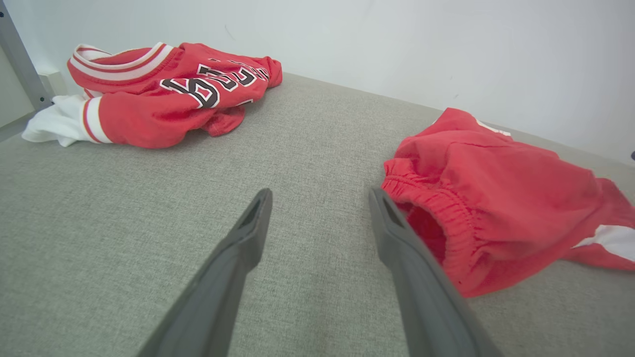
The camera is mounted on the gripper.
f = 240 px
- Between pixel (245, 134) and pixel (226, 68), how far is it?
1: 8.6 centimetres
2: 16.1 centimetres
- 1
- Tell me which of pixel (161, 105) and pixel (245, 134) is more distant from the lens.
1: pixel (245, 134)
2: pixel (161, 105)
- 1
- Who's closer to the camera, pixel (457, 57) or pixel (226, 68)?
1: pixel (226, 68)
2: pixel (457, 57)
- 1
